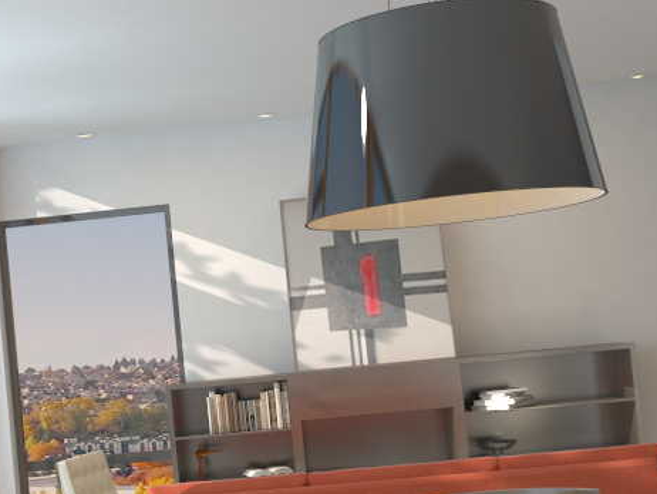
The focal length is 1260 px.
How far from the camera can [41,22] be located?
6.46 metres

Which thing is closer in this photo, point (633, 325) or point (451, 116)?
point (451, 116)

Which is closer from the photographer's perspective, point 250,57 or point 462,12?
point 462,12

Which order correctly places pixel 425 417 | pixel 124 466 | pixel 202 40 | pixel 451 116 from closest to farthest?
pixel 451 116 → pixel 202 40 → pixel 425 417 → pixel 124 466

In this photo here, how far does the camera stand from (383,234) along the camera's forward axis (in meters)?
9.77

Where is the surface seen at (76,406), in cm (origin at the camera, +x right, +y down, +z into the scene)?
(-201, 127, 988)

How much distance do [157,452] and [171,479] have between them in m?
0.25

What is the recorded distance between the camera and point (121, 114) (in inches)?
358

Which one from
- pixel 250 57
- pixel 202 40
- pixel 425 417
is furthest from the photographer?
pixel 425 417

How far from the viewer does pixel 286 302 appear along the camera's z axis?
32.5ft

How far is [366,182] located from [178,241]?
7.79 metres

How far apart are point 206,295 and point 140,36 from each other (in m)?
3.30

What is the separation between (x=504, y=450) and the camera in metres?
9.39

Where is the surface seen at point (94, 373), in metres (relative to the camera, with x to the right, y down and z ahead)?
(-1.86, 1.01, 9.91)

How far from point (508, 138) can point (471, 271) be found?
7.80m

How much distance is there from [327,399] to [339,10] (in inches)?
128

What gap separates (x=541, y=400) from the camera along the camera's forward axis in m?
9.74

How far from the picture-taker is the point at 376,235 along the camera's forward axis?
9.77 m

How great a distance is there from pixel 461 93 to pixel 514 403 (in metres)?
7.17

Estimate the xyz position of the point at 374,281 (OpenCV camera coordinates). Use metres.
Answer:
(0.35, 0.26, 9.69)

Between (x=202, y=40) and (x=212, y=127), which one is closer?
(x=202, y=40)

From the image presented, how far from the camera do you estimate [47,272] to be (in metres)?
9.97

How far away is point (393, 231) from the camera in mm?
9784
